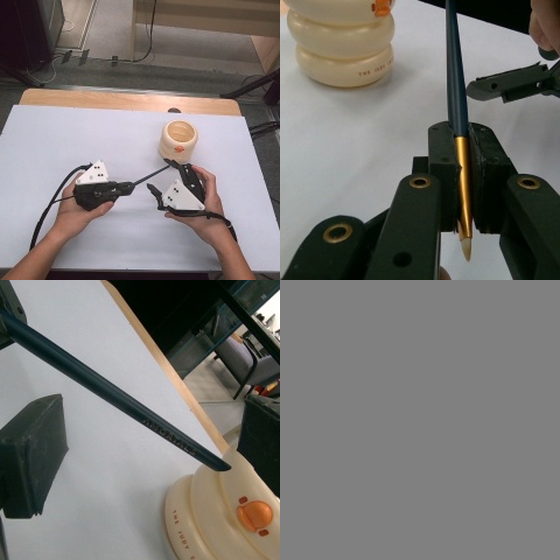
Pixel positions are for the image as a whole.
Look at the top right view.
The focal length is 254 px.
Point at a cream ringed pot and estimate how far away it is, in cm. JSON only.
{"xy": [342, 47], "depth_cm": 22.9}
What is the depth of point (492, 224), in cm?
8.5
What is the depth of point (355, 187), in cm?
18.9
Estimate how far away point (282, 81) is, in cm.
26.2
